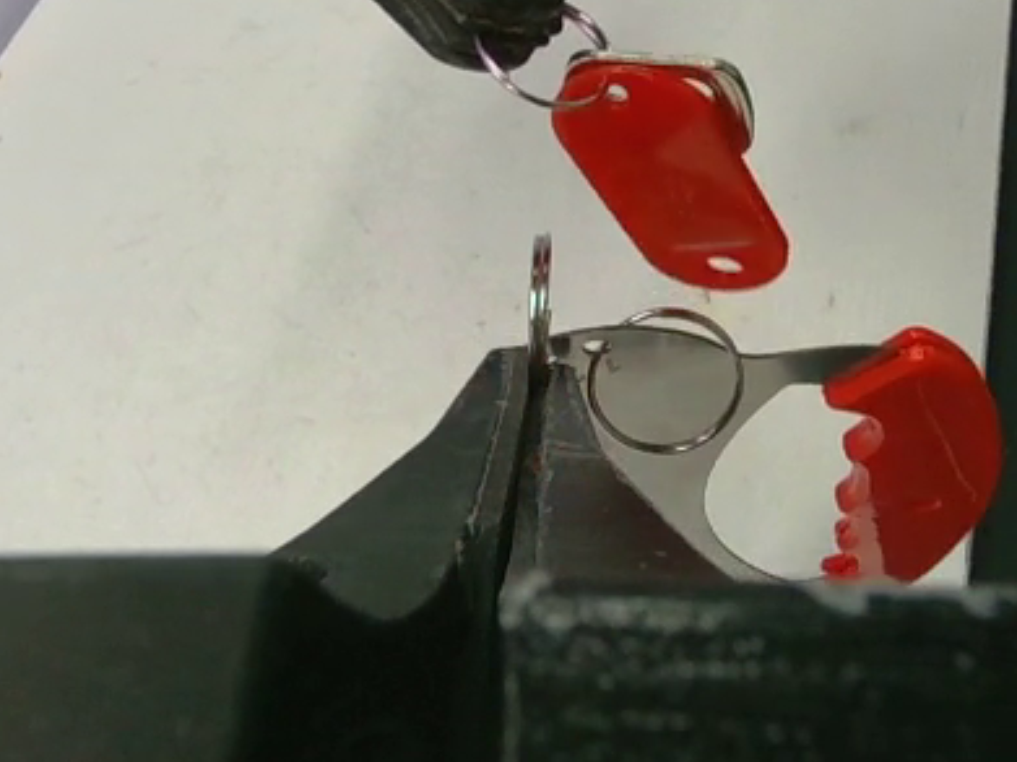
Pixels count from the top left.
Query: Let me know the depth of the key seen at [659, 128]. Report lengths in millimetres.
Result: around 128 mm
Query: How wide is the key seen at [659, 128], for grasping purposes? Report lengths in millimetres.
Result: around 21 mm
Query: Can you tell how far the red grip seen at [924, 448] is from the camera? Report lengths in millimetres.
Result: around 154 mm
